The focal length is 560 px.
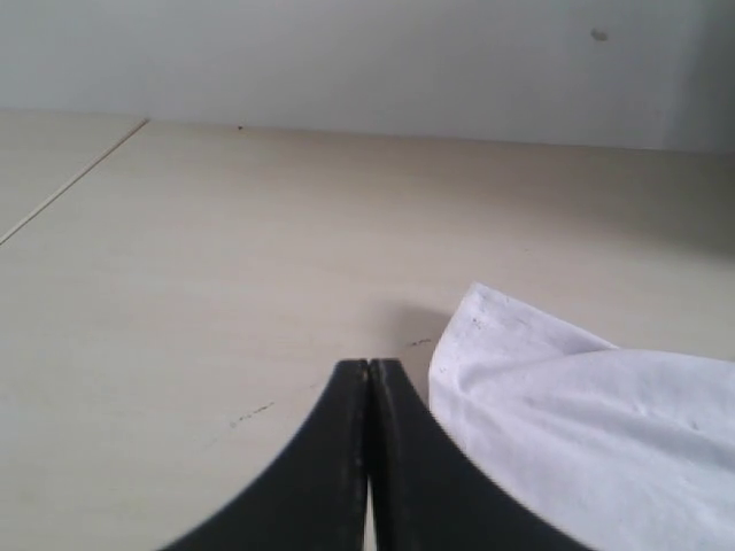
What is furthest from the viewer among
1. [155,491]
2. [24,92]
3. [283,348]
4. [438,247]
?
[24,92]

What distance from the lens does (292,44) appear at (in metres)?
0.63

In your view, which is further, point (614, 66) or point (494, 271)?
point (614, 66)

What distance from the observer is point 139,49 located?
660 mm

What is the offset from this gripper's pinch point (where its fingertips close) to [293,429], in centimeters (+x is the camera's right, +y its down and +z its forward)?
(-4.2, 7.0, 20.3)

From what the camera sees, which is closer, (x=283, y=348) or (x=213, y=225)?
(x=283, y=348)

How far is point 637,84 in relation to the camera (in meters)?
0.60

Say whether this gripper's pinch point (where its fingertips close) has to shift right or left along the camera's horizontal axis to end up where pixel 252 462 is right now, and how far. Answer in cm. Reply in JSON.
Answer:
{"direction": "left", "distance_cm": 6.2}

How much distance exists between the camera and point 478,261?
1.512 feet

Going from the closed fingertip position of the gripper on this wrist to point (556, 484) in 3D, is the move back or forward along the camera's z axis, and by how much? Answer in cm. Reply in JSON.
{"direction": "forward", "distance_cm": 17.5}

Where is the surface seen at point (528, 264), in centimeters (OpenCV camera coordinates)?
(13.2, 1.2, 45.8)

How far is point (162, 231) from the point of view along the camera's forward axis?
1.628 ft

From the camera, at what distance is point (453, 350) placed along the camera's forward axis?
374 mm

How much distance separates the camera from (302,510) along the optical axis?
66 mm

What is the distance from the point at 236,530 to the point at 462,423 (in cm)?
28.3

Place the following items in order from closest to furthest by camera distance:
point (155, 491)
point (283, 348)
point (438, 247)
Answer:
point (155, 491) → point (283, 348) → point (438, 247)

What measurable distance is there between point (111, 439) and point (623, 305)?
348mm

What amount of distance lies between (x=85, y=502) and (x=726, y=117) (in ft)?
2.21

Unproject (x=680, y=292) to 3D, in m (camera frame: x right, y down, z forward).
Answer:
(0.237, 0.031, 0.428)

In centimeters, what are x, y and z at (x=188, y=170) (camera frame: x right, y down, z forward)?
(-18.6, -8.4, 59.7)

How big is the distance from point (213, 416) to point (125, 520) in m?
0.07

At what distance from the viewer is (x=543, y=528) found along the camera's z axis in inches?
2.46

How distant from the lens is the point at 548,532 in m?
0.06

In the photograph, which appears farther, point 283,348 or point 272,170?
point 272,170

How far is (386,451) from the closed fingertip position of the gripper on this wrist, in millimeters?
37

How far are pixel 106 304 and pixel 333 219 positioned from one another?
0.658ft

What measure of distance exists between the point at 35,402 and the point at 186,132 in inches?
16.24
